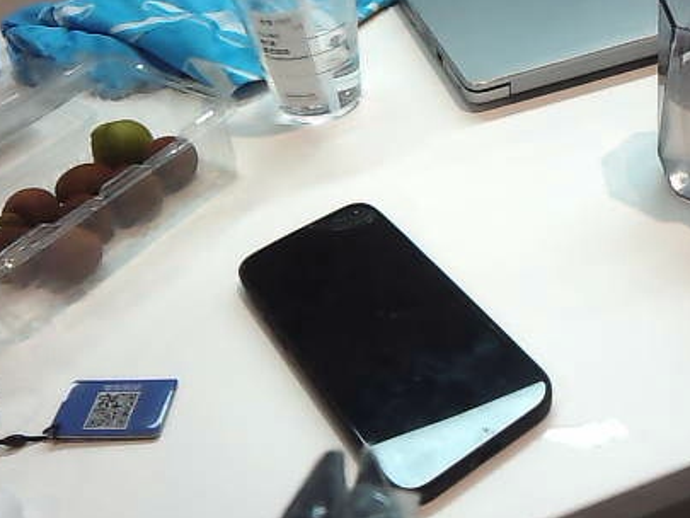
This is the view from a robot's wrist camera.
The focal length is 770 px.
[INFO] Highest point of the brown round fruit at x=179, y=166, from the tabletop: 51 millimeters
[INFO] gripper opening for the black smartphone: 82 millimeters
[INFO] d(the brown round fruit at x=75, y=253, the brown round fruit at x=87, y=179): 64 millimeters
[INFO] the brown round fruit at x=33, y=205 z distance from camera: 430 millimeters
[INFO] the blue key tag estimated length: 50 millimeters
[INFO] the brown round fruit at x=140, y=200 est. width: 28 millimeters
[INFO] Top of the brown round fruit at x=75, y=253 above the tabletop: 42 millimeters
